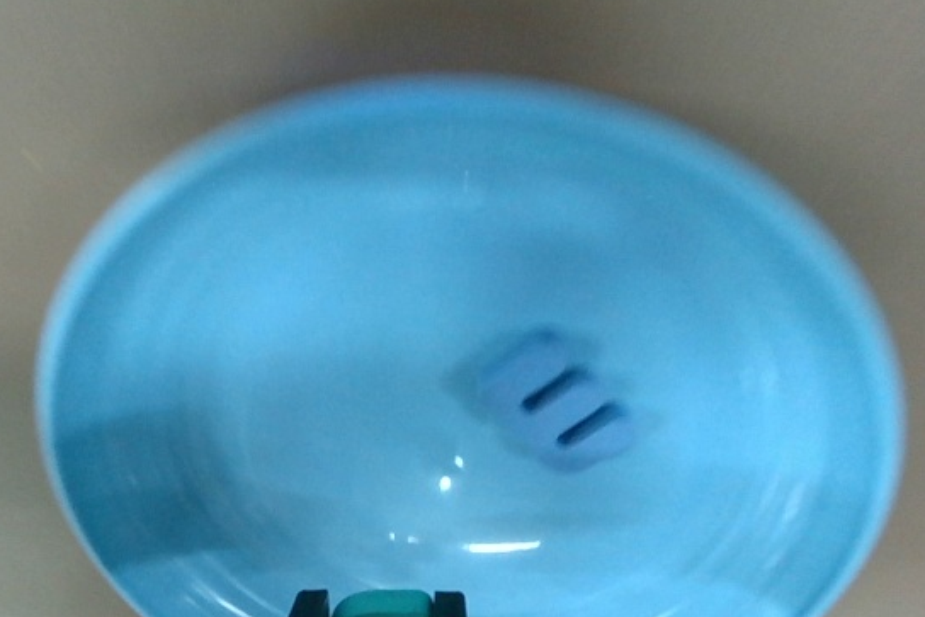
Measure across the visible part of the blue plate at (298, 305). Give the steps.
Physical size: about 17.9 cm
Edge pixels: (41, 340), (902, 431)
Size in the image = sqrt((902 - 41)^2 + (431 - 340)^2) = 866 px
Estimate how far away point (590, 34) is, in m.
0.12
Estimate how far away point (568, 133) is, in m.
0.12
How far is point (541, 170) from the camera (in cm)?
12.9
